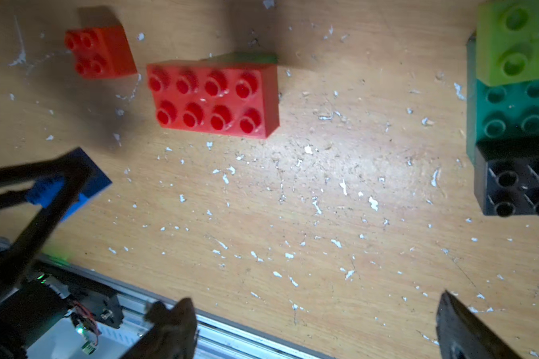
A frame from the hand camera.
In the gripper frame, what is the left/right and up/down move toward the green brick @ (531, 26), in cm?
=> right by 8.4 cm and up by 8.5 cm
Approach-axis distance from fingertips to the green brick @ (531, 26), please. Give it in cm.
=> around 5.1 cm
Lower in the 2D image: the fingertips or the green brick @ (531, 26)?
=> the fingertips
